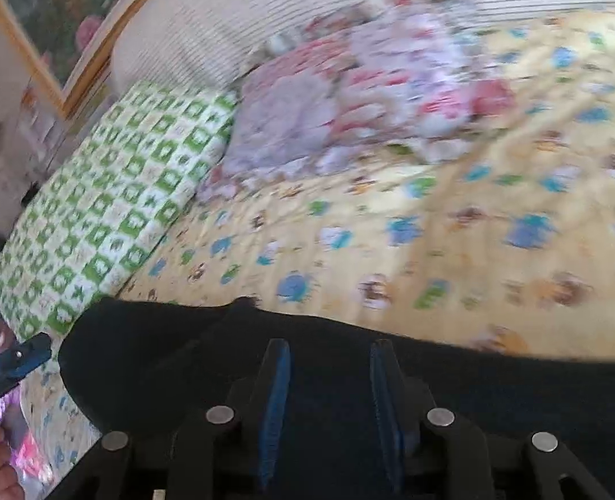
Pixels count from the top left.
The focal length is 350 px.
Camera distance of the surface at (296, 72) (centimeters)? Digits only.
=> 45
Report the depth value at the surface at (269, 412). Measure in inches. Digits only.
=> 3
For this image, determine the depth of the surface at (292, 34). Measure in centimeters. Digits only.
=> 52
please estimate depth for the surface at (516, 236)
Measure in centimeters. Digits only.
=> 20
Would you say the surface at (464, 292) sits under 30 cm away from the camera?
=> yes
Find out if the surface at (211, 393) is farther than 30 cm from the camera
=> no
